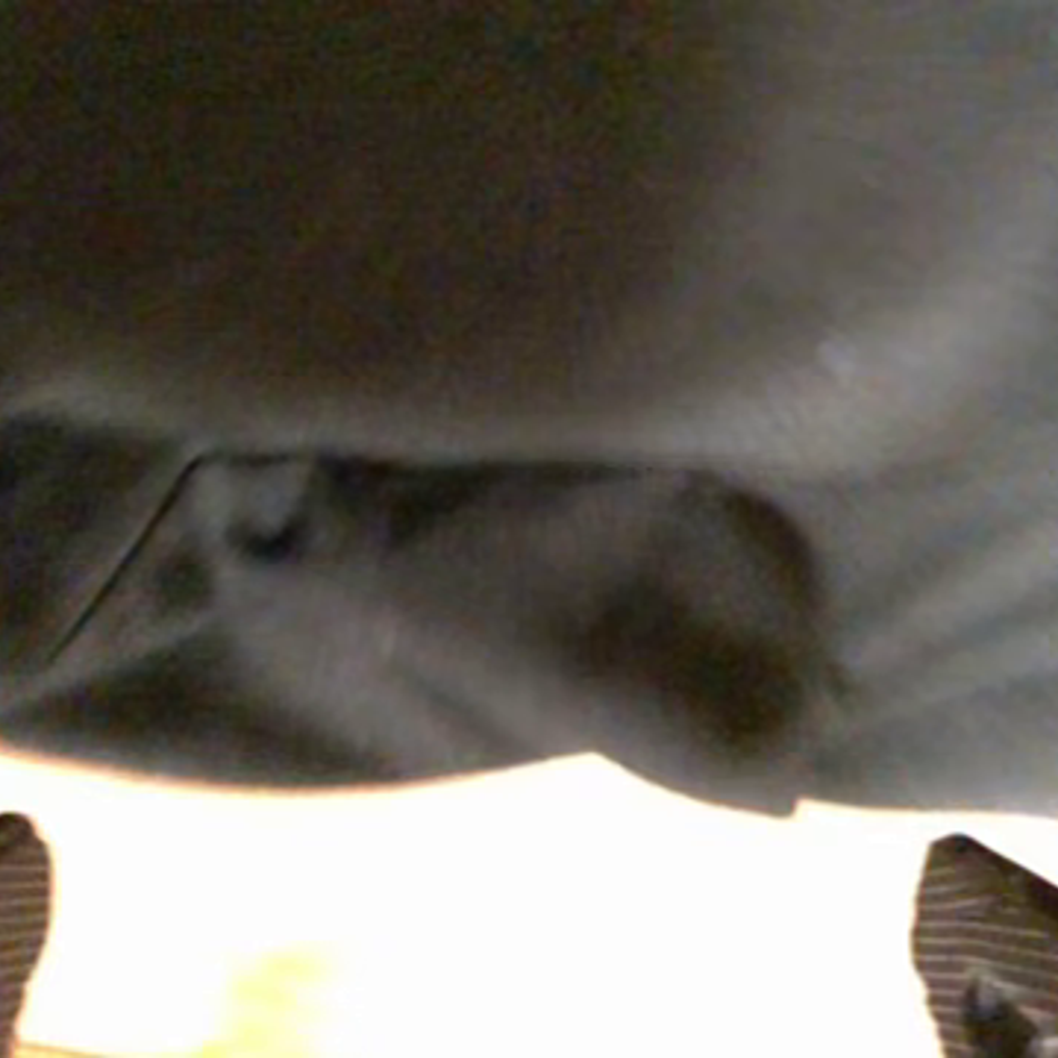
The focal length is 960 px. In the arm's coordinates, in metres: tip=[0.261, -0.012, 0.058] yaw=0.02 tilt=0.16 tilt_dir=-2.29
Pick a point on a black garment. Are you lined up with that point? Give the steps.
Black garment: at (377, 342)
Going straight down, the gripper lands at: (532, 507)
Error right in the picture ≈ -0.023 m
Error up in the picture ≈ 0.027 m
Picture right, in the arm's axes = (cos(yaw), sin(yaw)) = (cos(0.02), sin(0.02)) = (1.000, 0.020)
Picture up, in the arm's axes = (-sin(yaw), cos(yaw)) = (-0.020, 1.000)
Move = error right * picture right + error up * picture up = -0.023 * (1.000, 0.020) + 0.027 * (-0.020, 1.000) = (-0.024, 0.027) m
Target = tip + move = (0.261, -0.012) + (-0.024, 0.027) = (0.237, 0.015) m
Length of the move = sqrt((-0.024)^2 + 0.027^2) = 0.036 m
Lined up (within 0.02 m)? 0.036 >= 0.02, so no
